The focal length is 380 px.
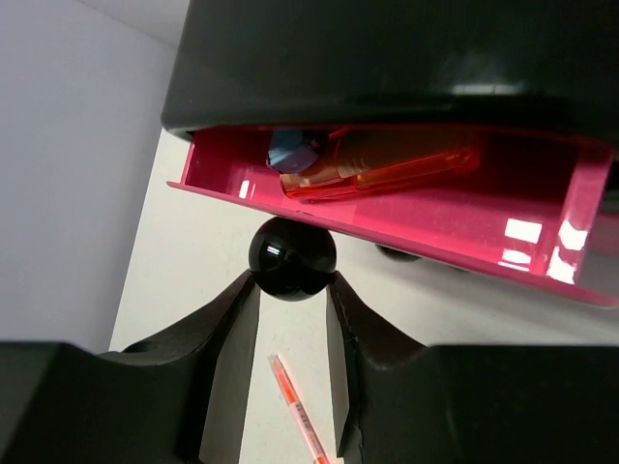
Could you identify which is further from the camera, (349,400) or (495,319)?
(495,319)

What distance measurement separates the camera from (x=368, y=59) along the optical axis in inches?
3.20

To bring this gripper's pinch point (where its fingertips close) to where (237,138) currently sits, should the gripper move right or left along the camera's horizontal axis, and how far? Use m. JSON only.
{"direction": "left", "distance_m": 0.030}

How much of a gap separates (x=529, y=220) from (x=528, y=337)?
141 millimetres

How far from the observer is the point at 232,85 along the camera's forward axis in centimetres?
12.5

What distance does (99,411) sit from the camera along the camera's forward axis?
0.041 metres

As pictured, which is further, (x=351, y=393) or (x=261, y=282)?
(x=261, y=282)

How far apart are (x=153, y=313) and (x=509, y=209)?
61.2 centimetres

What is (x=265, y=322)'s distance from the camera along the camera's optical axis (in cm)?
38.9

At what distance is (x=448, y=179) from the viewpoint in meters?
0.116

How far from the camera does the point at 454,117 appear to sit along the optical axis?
7.0cm

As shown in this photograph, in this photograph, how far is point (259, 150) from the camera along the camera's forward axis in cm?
18.4

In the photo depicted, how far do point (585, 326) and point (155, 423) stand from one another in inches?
8.43

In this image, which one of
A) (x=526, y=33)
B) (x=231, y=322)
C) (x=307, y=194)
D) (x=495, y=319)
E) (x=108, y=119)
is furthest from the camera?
(x=108, y=119)

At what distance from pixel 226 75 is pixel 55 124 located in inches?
27.44

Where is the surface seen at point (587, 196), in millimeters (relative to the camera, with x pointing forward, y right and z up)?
(75, 56, 8)

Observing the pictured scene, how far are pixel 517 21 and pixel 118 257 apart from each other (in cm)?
83.7

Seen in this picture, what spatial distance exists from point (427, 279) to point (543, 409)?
9.49 inches

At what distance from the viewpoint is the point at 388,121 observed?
0.080 meters

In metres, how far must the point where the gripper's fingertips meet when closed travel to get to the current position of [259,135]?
0.077

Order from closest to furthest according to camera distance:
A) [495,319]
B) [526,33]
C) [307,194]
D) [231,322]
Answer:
1. [526,33]
2. [231,322]
3. [307,194]
4. [495,319]

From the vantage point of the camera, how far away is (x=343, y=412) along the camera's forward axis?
83 mm

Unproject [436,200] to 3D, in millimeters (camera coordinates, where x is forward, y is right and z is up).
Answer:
(120, 40, 12)

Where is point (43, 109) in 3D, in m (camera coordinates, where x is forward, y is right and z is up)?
(0.648, -0.462, 0.222)

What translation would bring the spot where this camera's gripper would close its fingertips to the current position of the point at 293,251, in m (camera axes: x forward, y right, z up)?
(-0.015, 0.001, 0.012)

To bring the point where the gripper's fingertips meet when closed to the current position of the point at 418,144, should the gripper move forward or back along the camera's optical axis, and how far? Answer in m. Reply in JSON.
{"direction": "back", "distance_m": 0.036}

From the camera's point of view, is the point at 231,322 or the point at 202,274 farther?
the point at 202,274
